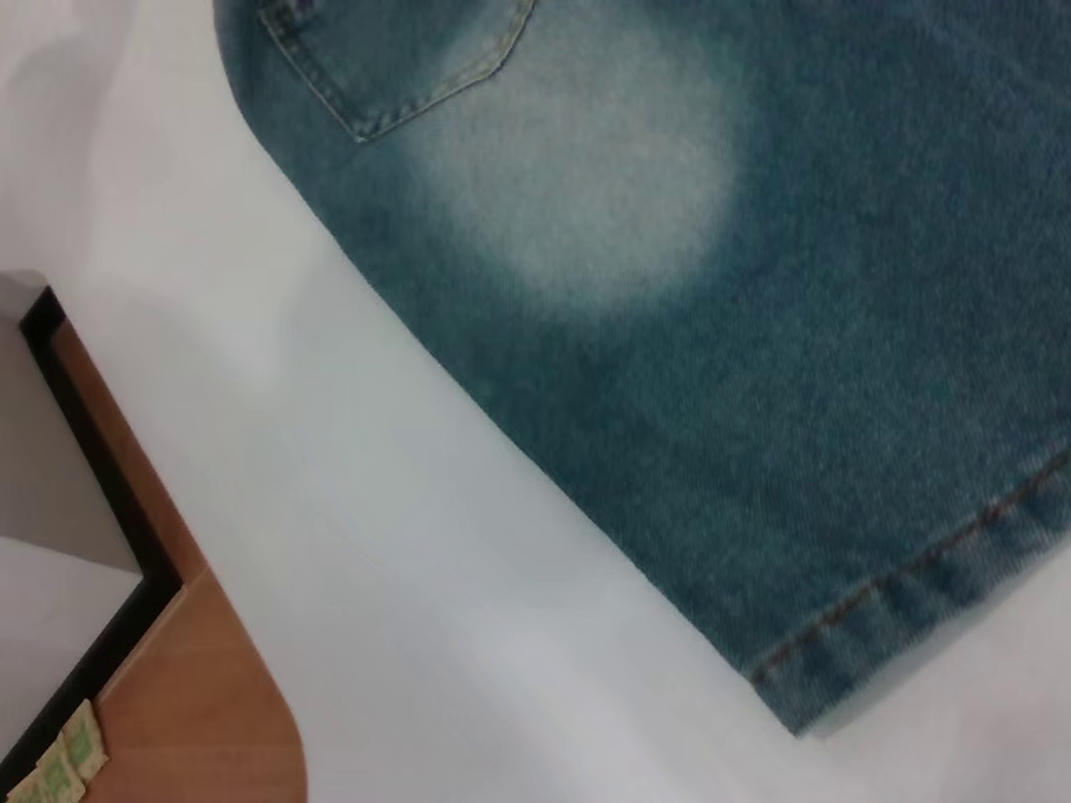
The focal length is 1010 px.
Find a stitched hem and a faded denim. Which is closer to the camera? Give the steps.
Stitched hem: at (867, 628), depth ~ 22.9 cm
Faded denim: at (733, 251), depth ~ 29.2 cm
Comparison: 22.9 < 29.2
Answer: stitched hem
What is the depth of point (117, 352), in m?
0.450
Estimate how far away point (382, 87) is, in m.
0.412
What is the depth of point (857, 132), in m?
0.284
